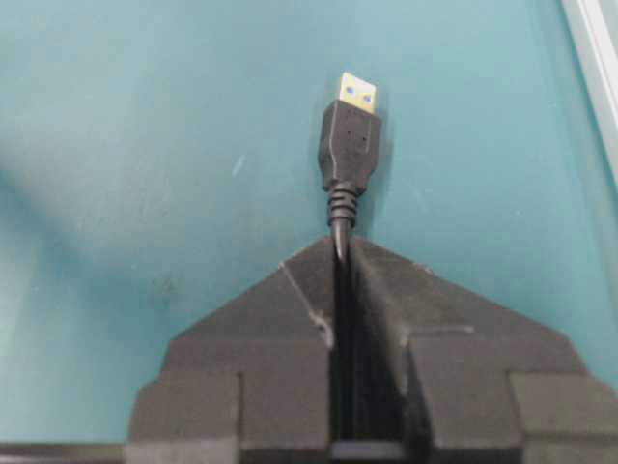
### Give a pixel on a plug, and its distance along the optical axis in inches. If it isn't there, say "N/A".
[350, 145], 6 inches

